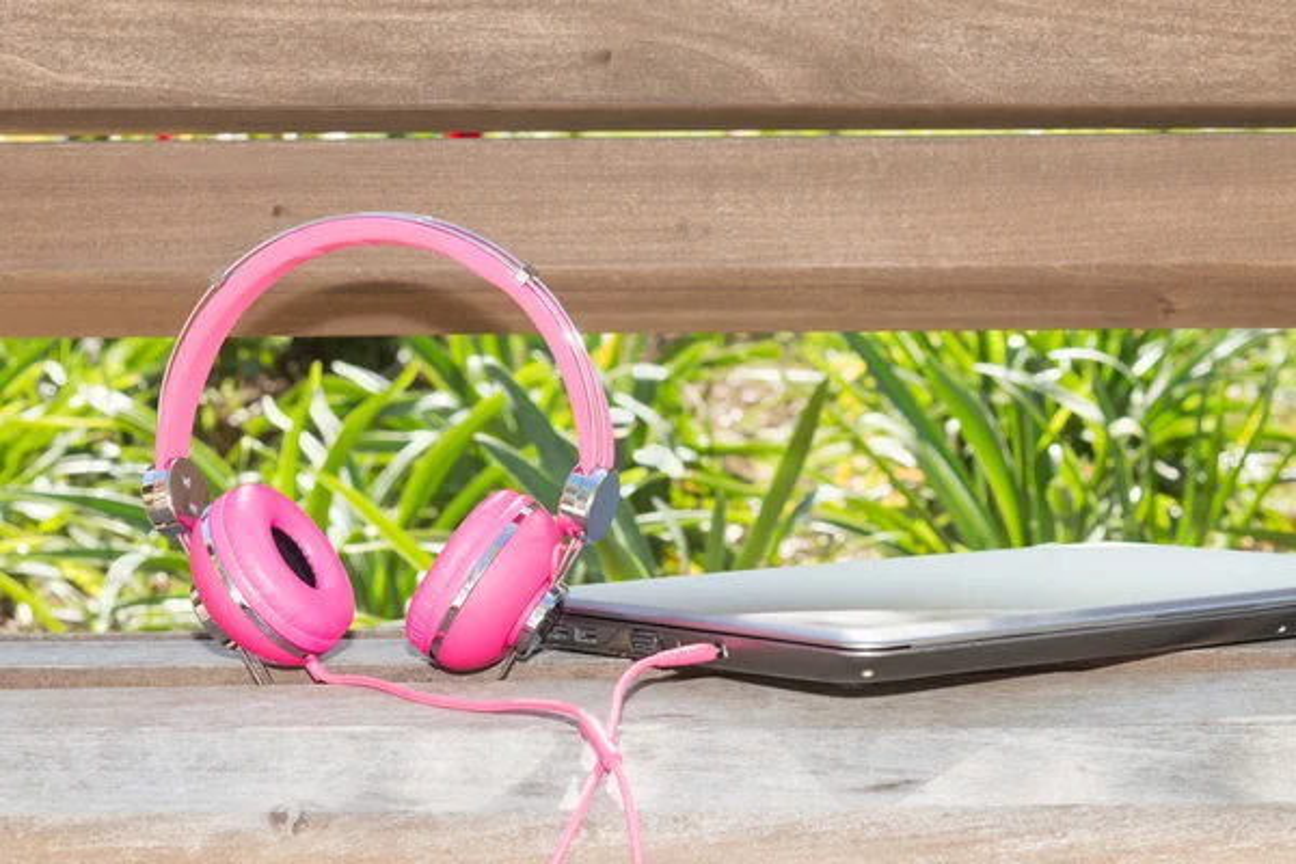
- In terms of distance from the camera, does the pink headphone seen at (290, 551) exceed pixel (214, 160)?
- no
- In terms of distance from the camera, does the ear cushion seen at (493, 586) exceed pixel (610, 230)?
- no
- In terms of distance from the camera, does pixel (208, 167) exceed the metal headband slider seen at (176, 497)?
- yes
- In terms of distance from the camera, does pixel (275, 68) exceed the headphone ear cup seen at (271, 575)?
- yes
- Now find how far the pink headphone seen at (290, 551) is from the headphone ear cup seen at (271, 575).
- 4.2 cm
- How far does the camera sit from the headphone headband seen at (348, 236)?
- 94.1 cm
